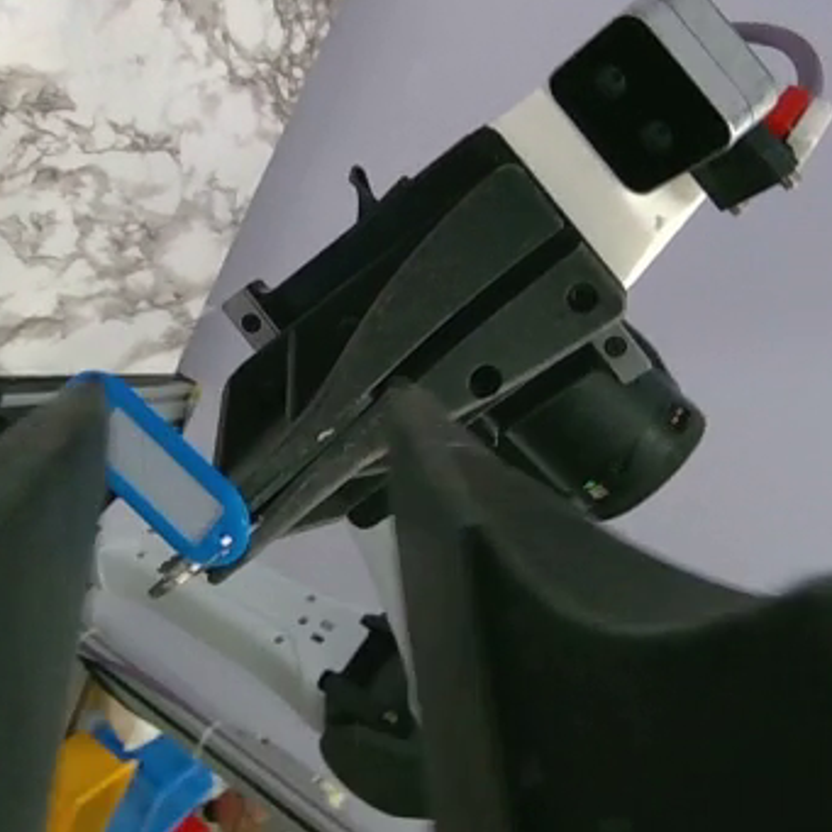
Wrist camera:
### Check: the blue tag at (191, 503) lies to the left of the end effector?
Yes

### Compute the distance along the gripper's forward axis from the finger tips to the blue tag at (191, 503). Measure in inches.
About 0.3in

